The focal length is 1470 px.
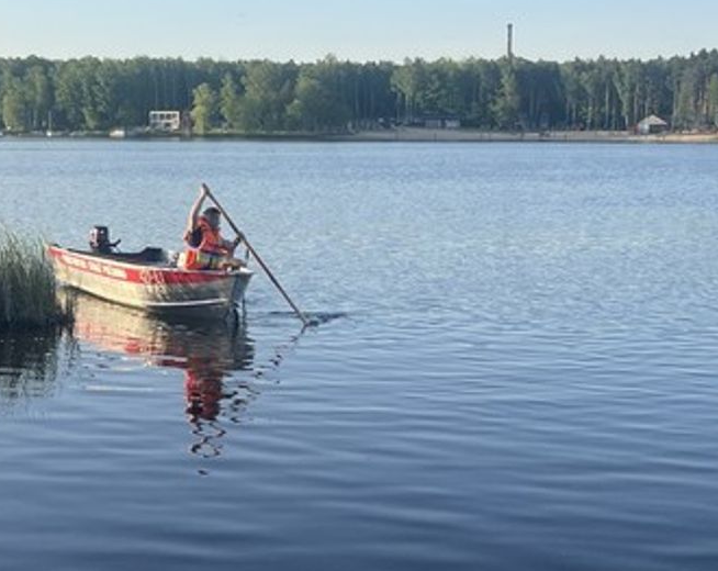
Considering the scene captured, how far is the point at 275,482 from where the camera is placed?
1239 cm

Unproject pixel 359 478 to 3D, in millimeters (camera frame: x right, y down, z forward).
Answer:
(6, 1640, 12511)

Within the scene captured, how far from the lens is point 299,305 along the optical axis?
26.5 meters

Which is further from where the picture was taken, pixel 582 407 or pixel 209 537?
pixel 582 407

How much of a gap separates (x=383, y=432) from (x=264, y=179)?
61680 mm

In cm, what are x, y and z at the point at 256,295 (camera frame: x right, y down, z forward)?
(-195, 20, 2796)

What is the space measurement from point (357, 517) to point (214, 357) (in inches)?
371

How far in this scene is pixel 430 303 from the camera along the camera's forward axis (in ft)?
86.3

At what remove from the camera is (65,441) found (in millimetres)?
14061

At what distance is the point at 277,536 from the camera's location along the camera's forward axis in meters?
10.7

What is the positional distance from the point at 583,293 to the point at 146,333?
9.27 metres

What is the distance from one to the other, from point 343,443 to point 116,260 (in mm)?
12148

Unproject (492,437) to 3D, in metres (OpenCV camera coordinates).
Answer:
(1.29, 1.47, 14.29)

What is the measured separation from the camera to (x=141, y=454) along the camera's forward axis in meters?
13.5

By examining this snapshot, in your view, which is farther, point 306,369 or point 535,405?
point 306,369

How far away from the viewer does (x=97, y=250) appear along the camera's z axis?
27.1 metres

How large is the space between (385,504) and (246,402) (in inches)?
203

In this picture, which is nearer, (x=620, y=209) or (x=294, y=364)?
(x=294, y=364)

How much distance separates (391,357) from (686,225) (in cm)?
2844

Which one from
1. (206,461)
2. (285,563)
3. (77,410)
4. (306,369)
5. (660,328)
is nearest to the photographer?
(285,563)

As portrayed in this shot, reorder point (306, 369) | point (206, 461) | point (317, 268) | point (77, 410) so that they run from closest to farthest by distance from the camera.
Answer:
1. point (206, 461)
2. point (77, 410)
3. point (306, 369)
4. point (317, 268)

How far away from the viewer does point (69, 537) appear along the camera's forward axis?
1051 centimetres

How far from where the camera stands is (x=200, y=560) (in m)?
9.97
